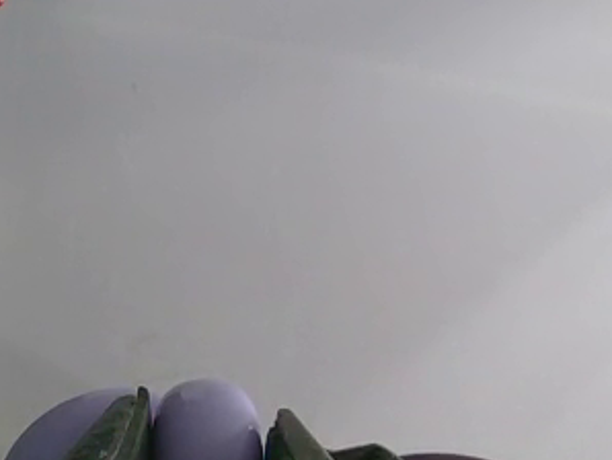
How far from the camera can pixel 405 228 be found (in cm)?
81.1

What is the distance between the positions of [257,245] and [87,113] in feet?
0.68

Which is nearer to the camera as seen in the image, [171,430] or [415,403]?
[171,430]

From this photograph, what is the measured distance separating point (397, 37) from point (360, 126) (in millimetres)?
90

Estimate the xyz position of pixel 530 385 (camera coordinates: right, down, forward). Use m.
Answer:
(0.227, 0.159, 0.836)

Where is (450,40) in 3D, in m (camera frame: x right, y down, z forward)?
(0.136, -0.181, 0.812)

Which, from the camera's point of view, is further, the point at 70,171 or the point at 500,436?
the point at 500,436

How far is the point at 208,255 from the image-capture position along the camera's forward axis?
2.580ft

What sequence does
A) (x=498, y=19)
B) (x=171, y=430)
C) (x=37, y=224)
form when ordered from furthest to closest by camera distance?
(x=498, y=19), (x=37, y=224), (x=171, y=430)

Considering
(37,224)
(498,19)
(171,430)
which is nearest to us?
(171,430)

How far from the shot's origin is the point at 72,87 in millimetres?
760

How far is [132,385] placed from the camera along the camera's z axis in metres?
0.79

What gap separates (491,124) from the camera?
2.689 feet

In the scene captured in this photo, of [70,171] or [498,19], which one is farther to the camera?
[498,19]

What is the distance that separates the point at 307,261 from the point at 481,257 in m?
0.17

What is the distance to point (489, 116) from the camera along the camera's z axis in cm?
81.9

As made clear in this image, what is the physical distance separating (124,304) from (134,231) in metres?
0.07

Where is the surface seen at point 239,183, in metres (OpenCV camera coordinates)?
(-0.066, -0.044, 0.788)

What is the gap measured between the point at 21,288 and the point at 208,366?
0.655ft

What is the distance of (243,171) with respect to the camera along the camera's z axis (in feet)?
2.58

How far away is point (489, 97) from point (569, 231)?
6.10 inches

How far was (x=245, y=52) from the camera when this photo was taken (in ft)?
2.57

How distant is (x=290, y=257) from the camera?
2.616ft
